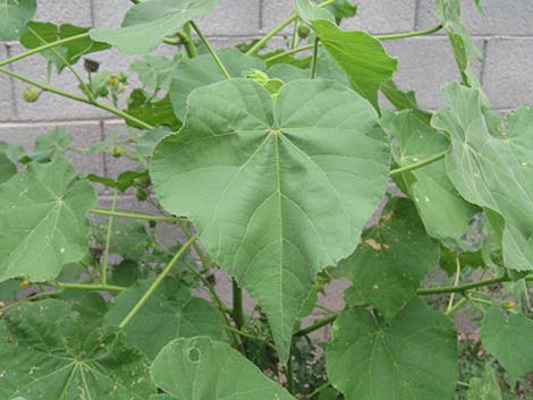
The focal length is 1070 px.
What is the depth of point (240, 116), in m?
0.75
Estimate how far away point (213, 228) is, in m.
0.71
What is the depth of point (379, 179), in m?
0.73
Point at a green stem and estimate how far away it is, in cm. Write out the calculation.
Location: (378, 36)
Edge pixels: (267, 59), (441, 27)
Apparent span = √((441 - 267)² + (59 - 27)²) = 177 px
Actual span ≈ 16.0 cm
Depth = focal length × actual span / apparent span = 1070 × 16.0 / 177 = 96.7 cm
